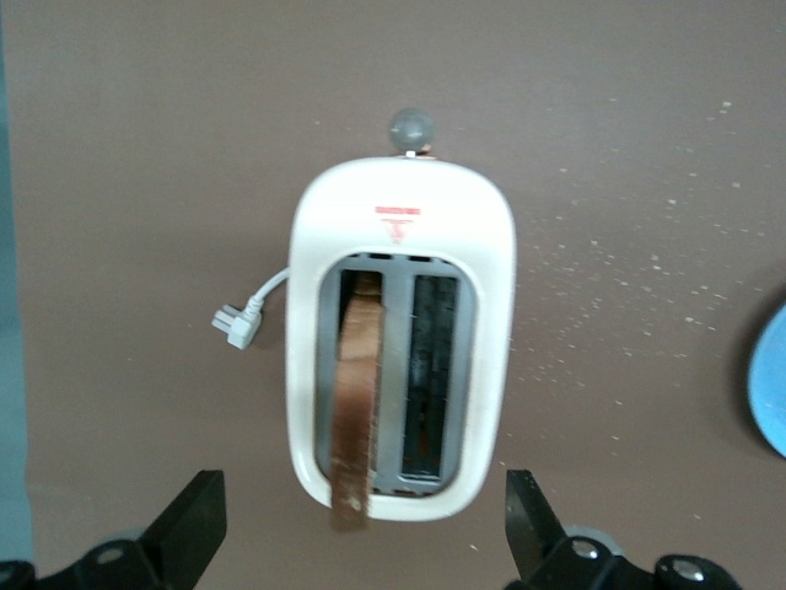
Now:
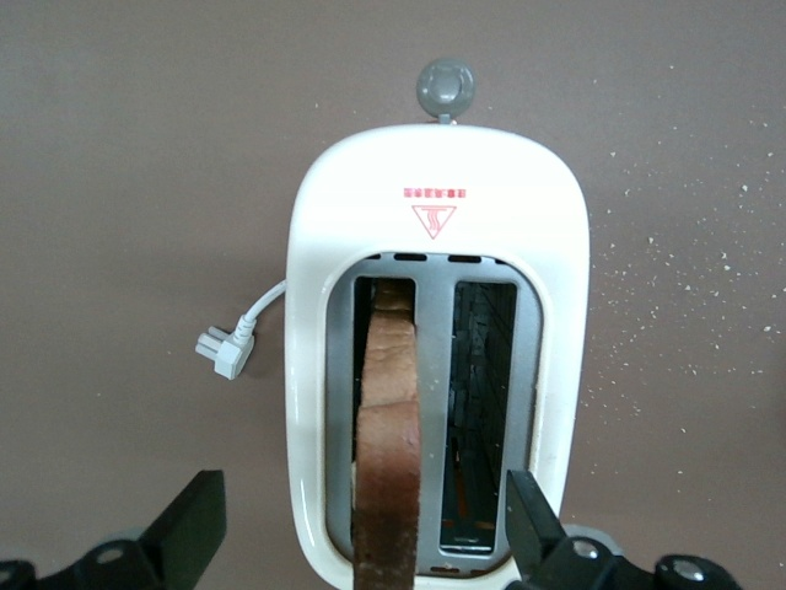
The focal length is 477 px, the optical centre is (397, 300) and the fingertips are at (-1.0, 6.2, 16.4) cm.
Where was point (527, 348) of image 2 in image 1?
[465, 326]
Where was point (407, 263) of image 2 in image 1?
[378, 260]
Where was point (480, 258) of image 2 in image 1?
[431, 259]
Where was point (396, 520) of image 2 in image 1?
[356, 430]
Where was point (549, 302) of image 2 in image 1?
[482, 293]
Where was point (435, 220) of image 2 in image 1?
[398, 230]
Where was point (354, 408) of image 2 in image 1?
[335, 365]
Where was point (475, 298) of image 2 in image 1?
[443, 287]
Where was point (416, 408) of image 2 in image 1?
[377, 363]
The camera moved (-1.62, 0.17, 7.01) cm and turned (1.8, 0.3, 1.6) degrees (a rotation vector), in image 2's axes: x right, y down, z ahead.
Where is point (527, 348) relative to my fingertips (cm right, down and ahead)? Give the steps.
Match in image 1: (465, 326)
Lens distortion: small
With the camera's turn undone = (465, 326) rotated by (-1.8, -0.3, -1.6) degrees = (464, 339)
Disparity in x = 464 - 527 = -63 px
Pixels from centre = 464 - 397 = 67 px
Depth = (focal length * move right - pixels from centre * move ahead) / disparity = (477 * (-1.62) - 67 * 7.01) / (-63) = (-772.74 - 469.67) / (-63) = -1242.41 / (-63) = 19.7 cm
Right of the camera = (x - centre x) * depth / focal length = (527 - 397) * 19.7 / 477 = 5.4 cm
Down from the camera = (y - centre y) * depth / focal length = (348 - 300) * 19.7 / 477 = 2.0 cm
From the fingertips = (right, down, depth) - fingertips = (5.4, 2.0, 19.7) - (-1.0, 6.2, 16.4) = (6.4, -4.2, 3.3) cm
Between the fingers? no
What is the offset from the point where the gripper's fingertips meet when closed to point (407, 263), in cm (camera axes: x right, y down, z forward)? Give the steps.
Match in image 1: (378, 260)
Lens distortion: small
With the camera's turn undone = (378, 260) rotated by (-1.8, -0.3, -1.6) degrees = (375, 276)
Disparity in x = 375 - 407 = -32 px
Pixels from centre = 375 - 397 = -22 px
Depth = (focal length * move right - pixels from centre * move ahead) / disparity = (477 * (-1.62) - (-22) * 7.01) / (-32) = (-772.74 - (-154.22)) / (-32) = -618.52 / (-32) = 19.3 cm
Right of the camera = (x - centre x) * depth / focal length = (407 - 397) * 19.3 / 477 = 0.4 cm
Down from the camera = (y - centre y) * depth / focal length = (263 - 300) * 19.3 / 477 = -1.5 cm
From the fingertips = (right, down, depth) - fingertips = (0.4, -1.5, 19.3) - (-1.0, 6.2, 16.4) = (1.4, -7.7, 2.9) cm
Between the fingers? no
